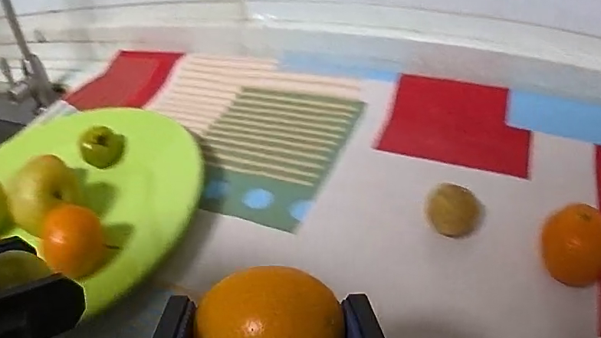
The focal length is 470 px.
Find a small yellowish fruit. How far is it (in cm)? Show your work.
Pixel: (452, 211)
Endpoints: (446, 236), (459, 185)
Apparent size = sqrt((459 - 446)^2 + (236 - 185)^2) = 53 px
Physical size ≈ 2.7 cm
Depth = focal length * physical size / apparent size = 470 * 2.7 / 53 = 23.9 cm
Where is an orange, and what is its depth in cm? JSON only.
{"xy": [270, 329], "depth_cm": 10.1}
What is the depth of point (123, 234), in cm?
26.9
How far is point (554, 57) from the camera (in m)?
0.292
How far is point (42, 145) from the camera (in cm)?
35.6
